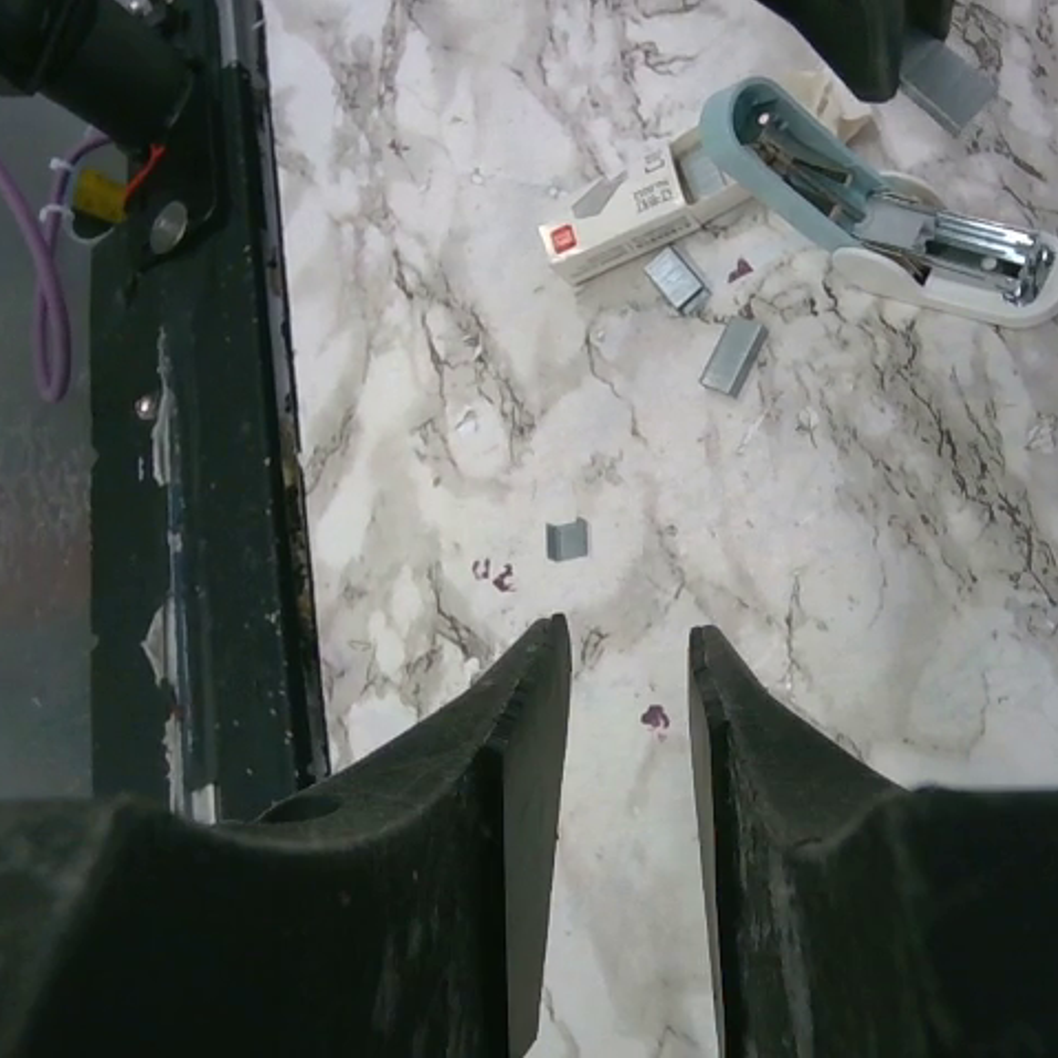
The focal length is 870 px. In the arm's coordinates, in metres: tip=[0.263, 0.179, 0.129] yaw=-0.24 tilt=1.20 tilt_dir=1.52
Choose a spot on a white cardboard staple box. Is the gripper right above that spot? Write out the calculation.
White cardboard staple box: at (674, 191)
Spot straight below the gripper: (816, 703)
Offset right in the picture: about -0.033 m
Offset up in the picture: about 0.172 m
Picture right, in the arm's axes = (cos(yaw), sin(yaw)) = (cos(-0.24), sin(-0.24)) = (0.971, -0.238)
Picture up, in the arm's axes = (-sin(yaw), cos(yaw)) = (0.238, 0.971)
Move = offset right * picture right + offset up * picture up = -0.033 * (0.971, -0.238) + 0.172 * (0.238, 0.971) = (0.009, 0.175) m
Goal = tip + move = (0.263, 0.179) + (0.009, 0.175) = (0.272, 0.354) m
Distance to move = sqrt(0.009^2 + 0.175^2) = 0.175 m
Lined up (within 0.02 m)? 0.175 >= 0.02, so no
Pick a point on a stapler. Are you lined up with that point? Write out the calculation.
Stapler: at (919, 252)
Spot straight below the gripper: (816, 703)
Offset right in the picture: about 0.045 m
Offset up in the picture: about 0.124 m
Picture right, in the arm's axes = (cos(yaw), sin(yaw)) = (cos(-0.24), sin(-0.24)) = (0.971, -0.238)
Picture up, in the arm's axes = (-sin(yaw), cos(yaw)) = (0.238, 0.971)
Move = offset right * picture right + offset up * picture up = 0.045 * (0.971, -0.238) + 0.124 * (0.238, 0.971) = (0.073, 0.110) m
Goal = tip + move = (0.263, 0.179) + (0.073, 0.110) = (0.336, 0.289) m
Distance to move = sqrt(0.073^2 + 0.110^2) = 0.132 m
Lined up (within 0.02 m)? 0.132 >= 0.02, so no
